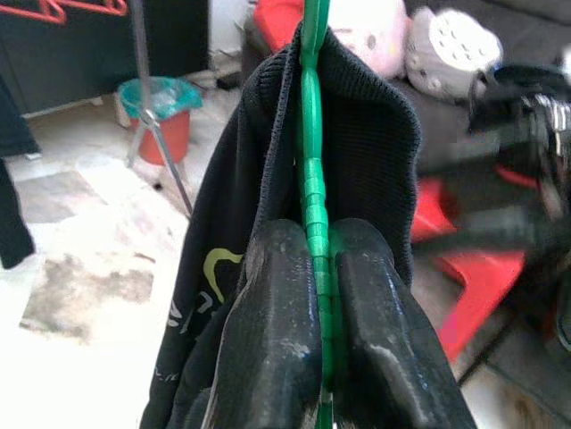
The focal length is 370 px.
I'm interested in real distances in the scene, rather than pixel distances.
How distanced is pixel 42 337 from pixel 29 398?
0.137m

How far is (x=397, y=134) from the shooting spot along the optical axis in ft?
0.315

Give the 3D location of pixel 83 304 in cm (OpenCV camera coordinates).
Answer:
(-53.4, 23.5, 92.8)

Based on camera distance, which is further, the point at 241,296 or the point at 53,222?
the point at 53,222

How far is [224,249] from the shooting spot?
157mm

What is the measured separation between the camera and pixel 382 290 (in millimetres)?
62

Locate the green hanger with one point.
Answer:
[313,222]

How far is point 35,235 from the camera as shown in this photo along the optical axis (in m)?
1.053

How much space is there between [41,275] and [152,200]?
394 mm

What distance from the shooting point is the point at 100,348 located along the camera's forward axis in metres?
0.860

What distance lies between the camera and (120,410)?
778 millimetres

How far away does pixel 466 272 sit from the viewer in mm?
810

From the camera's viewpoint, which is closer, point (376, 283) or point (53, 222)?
point (376, 283)

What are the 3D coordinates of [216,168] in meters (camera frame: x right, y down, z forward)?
(-0.029, -0.018, 0.142)

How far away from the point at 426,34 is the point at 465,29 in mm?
123

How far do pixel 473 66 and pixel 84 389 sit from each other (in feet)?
4.435

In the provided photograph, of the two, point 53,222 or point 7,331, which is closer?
point 7,331

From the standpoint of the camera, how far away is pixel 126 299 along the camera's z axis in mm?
956
